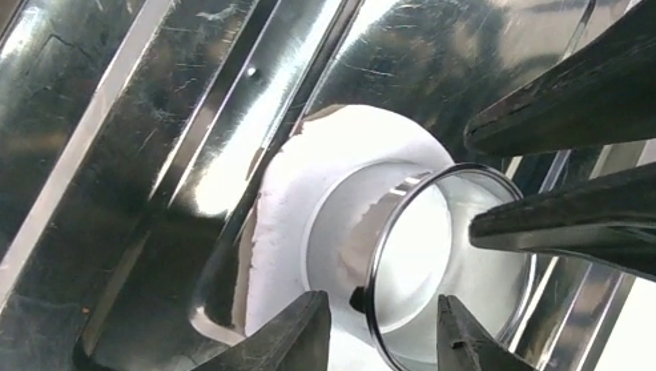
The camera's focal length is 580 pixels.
From the camera's viewpoint, the closer of point x=615, y=277 and point x=496, y=293 is point x=496, y=293.
Of point x=530, y=140 and point x=155, y=244, nearest the camera position is point x=530, y=140.
The camera's distance to point x=51, y=184 comes out to fifteen centimetres.
